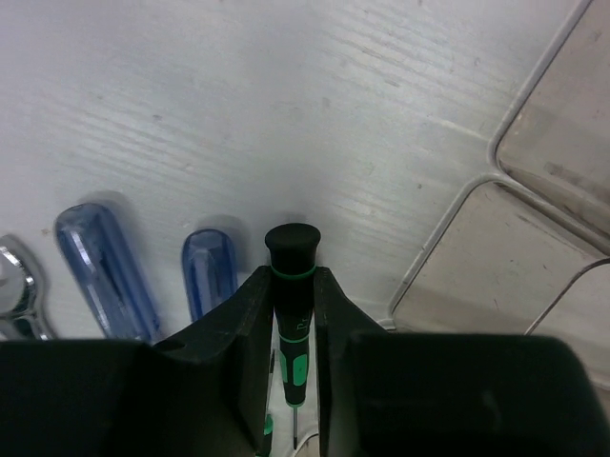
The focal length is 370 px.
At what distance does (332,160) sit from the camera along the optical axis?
0.444 ft

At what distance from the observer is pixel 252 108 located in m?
0.125

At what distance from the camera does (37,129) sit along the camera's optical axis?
0.125m

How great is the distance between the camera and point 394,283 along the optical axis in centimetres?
16.2

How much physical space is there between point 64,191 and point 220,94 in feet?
0.226

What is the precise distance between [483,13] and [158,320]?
167mm

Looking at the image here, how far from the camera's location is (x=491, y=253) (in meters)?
0.157

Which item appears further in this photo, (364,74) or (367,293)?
(367,293)

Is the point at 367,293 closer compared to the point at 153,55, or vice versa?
the point at 153,55

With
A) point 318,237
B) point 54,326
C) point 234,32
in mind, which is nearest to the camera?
point 234,32

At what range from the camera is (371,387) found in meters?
0.032

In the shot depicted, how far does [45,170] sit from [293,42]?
0.098 metres

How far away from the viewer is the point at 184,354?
0.135 feet

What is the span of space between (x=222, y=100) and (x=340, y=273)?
82mm

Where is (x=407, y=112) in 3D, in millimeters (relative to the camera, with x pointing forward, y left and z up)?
(129, -35, 42)

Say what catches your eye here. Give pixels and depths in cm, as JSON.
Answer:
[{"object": "black screwdriver", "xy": [292, 246], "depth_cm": 12.7}]

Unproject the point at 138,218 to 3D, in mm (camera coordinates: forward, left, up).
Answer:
(142, 64, 6)

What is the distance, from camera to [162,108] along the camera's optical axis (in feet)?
0.406
